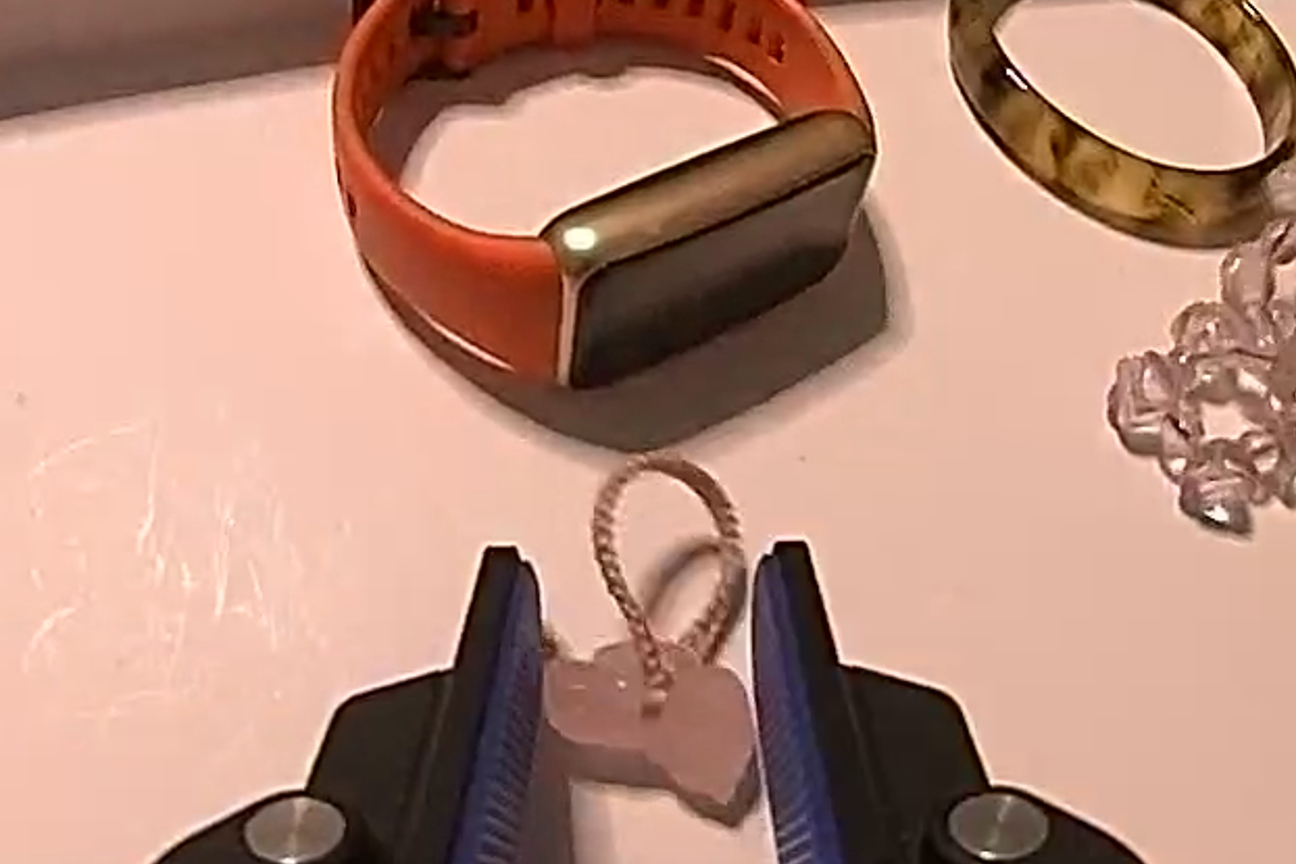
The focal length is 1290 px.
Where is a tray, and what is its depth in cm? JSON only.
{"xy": [30, 465], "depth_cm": 13.3}
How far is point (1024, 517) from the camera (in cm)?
14.7
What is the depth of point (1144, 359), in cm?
16.3
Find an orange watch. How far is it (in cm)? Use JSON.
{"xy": [713, 240], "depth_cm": 13.9}
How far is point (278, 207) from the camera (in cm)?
15.9
